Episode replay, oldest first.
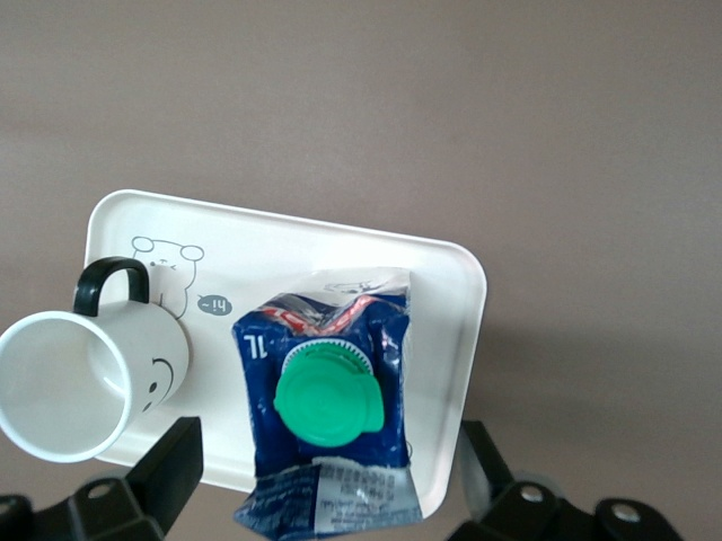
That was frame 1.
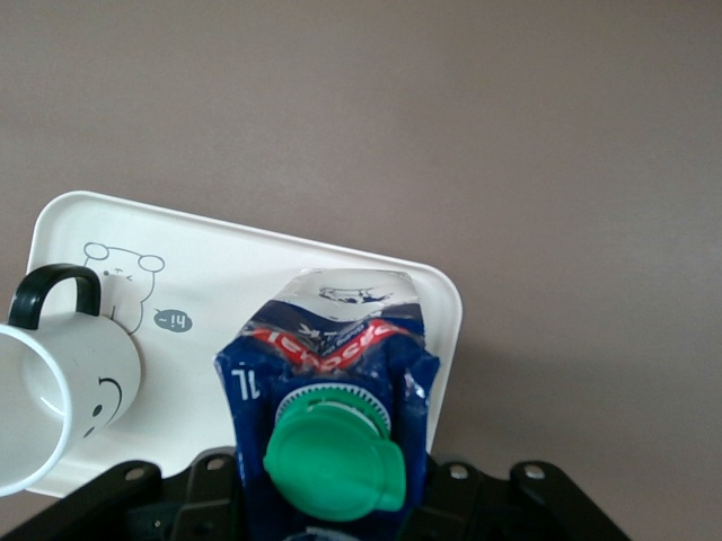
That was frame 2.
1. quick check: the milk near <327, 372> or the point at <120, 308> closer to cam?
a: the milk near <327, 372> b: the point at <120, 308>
a
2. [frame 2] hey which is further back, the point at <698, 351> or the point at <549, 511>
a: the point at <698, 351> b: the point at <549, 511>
a
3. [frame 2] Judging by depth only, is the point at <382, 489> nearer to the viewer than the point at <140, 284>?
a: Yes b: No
a
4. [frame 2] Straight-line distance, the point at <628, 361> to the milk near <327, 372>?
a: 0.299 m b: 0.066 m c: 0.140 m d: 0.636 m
a
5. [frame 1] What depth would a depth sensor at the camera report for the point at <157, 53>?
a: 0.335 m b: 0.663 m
a
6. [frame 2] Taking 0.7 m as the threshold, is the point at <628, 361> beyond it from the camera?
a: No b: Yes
a
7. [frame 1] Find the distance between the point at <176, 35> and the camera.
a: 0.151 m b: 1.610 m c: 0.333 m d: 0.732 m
c
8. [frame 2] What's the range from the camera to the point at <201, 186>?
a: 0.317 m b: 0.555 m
a
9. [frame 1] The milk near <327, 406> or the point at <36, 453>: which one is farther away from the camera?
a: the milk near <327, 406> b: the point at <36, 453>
b
